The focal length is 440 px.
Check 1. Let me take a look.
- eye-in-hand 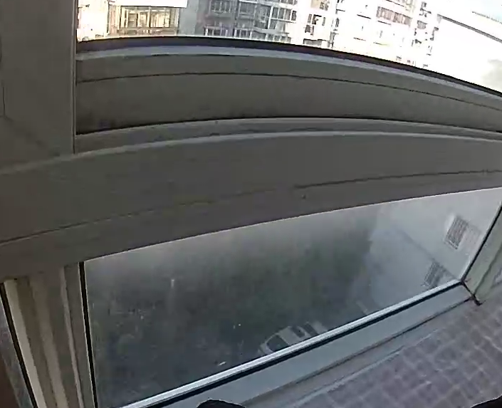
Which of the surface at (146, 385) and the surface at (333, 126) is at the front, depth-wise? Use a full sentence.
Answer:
From the camera's viewpoint, the closer of the surface at (146, 385) and the surface at (333, 126) is the surface at (333, 126).
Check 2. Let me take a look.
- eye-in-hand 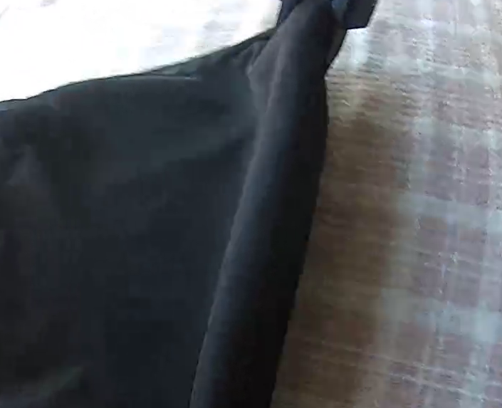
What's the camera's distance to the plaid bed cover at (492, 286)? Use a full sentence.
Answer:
In camera coordinates, the plaid bed cover at (492, 286) has a depth of 20.5 cm.
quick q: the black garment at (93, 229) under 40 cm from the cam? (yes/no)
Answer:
Yes
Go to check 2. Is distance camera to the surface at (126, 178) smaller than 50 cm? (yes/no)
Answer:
Yes
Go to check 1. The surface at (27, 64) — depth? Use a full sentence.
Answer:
The range from the camera to the surface at (27, 64) is 20.1 cm.
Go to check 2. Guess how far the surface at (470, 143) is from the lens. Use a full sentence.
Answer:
The image puts the surface at (470, 143) at a depth of 24.9 cm.
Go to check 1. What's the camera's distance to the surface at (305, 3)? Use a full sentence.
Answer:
The depth of the surface at (305, 3) is 35.5 cm.
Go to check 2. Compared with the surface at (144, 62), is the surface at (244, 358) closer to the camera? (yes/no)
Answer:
Yes
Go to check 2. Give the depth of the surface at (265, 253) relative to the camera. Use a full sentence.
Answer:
The image puts the surface at (265, 253) at a depth of 13.2 cm.
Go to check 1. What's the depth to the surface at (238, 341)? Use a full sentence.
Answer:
Along the camera's viewing axis, the surface at (238, 341) is 56.2 cm out.
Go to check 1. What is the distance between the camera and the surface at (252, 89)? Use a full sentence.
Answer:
The camera is separated from the surface at (252, 89) by 33.3 cm.
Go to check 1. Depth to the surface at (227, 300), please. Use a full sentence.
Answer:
The z-distance from the camera to the surface at (227, 300) is 50.8 cm.
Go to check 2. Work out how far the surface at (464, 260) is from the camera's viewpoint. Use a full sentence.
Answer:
The camera's distance to the surface at (464, 260) comes out to 21.5 cm.
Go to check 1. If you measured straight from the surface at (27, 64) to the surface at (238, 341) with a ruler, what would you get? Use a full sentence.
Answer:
The distance of the surface at (27, 64) from the surface at (238, 341) is about 45.6 cm.
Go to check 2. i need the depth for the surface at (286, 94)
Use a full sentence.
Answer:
Along the camera's viewing axis, the surface at (286, 94) is 16.2 cm out.
